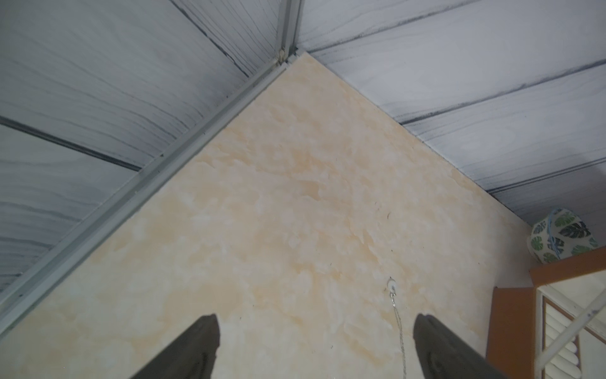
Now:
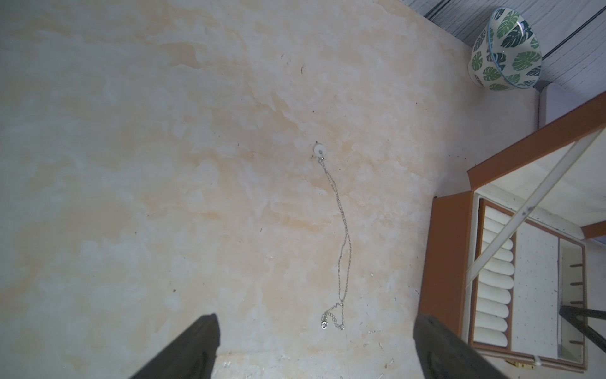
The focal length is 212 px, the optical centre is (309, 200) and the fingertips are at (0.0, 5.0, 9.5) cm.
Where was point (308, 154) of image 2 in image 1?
[382, 286]
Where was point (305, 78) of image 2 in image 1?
[389, 223]
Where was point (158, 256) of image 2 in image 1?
[249, 345]
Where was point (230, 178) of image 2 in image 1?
[319, 291]
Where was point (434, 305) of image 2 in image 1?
out of view
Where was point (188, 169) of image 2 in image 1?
[291, 275]
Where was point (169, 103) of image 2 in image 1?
[292, 221]
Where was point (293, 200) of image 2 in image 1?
[363, 326]
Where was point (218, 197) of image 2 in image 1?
[306, 305]
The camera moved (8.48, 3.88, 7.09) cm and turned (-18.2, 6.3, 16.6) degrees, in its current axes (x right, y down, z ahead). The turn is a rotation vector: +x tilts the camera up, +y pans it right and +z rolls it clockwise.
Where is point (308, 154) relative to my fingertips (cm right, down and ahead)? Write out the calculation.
In image 1: (382, 286)
Lens distortion: small
Corrected for the turn = (382, 286) rotated by (18.2, -6.3, -16.6) degrees = (364, 195)
Disparity in x = 364 − 308 = 56 px
Pixels from centre = 364 − 309 = 55 px
Depth = (focal length × move right − pixels from centre × move ahead) / disparity = (212 × 8.48 − 55 × 7.09) / 56 = (1797.76 − 389.95) / 56 = 1407.81 / 56 = 25.1 cm
Right of the camera ≈ -0.1 cm
Down from the camera ≈ -5.1 cm
From the fingertips = (right, down, depth) − fingertips = (-0.1, -5.1, 25.1) − (0.0, 5.0, 9.5) = (-0.1, -10.1, 15.6) cm
Between the fingers? no
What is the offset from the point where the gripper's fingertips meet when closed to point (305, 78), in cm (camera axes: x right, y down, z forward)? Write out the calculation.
In image 1: (389, 223)
Lens distortion: small, but non-square pixels can throw off triangulation
Estimated depth ≈ 27.3 cm
Right of the camera ≈ -0.6 cm
Down from the camera ≈ -14.7 cm
From the fingertips = (right, down, depth) − fingertips = (-0.6, -14.7, 27.3) − (0.0, 5.0, 9.5) = (-0.6, -19.7, 17.8) cm
Between the fingers? no
